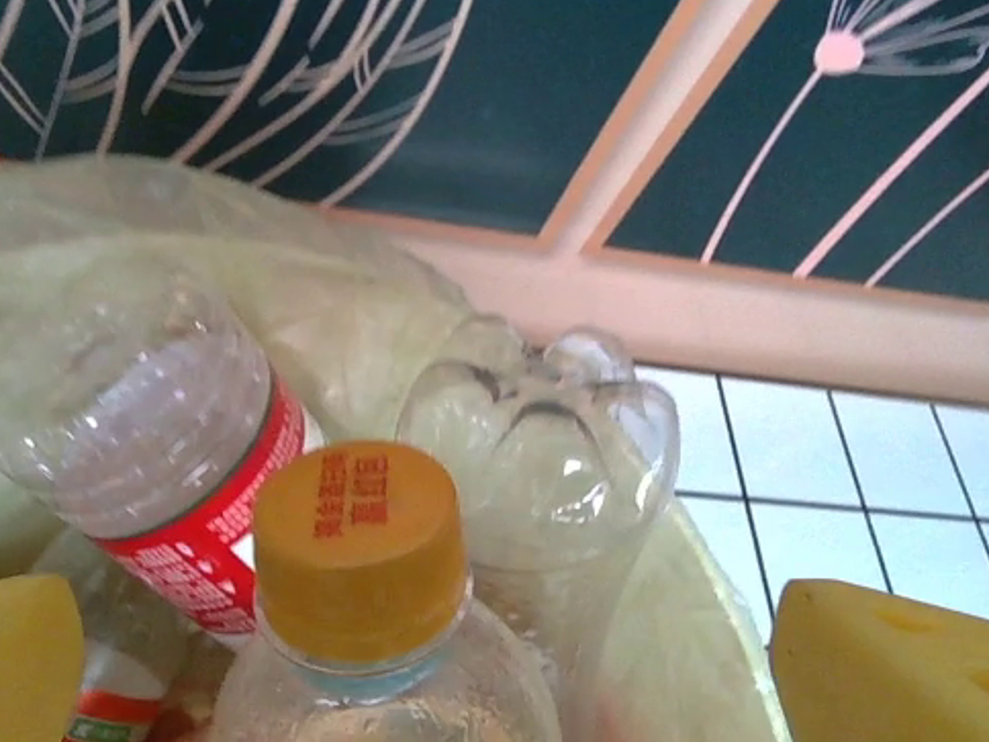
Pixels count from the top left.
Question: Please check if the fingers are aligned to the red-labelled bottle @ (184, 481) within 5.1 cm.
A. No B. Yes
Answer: A.

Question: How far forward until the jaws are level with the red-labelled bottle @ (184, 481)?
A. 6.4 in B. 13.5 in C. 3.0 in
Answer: C.

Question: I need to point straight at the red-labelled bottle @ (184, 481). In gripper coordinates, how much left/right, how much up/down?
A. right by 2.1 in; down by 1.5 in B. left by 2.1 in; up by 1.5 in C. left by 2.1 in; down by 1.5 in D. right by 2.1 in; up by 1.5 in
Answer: C.

